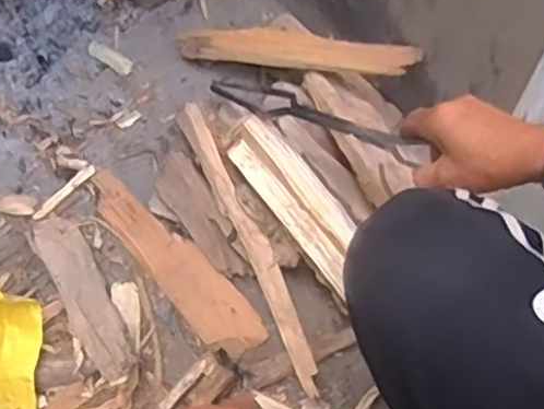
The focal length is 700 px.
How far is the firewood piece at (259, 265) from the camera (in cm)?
74.3
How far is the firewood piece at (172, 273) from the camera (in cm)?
79.5
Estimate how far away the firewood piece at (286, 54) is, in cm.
78.6
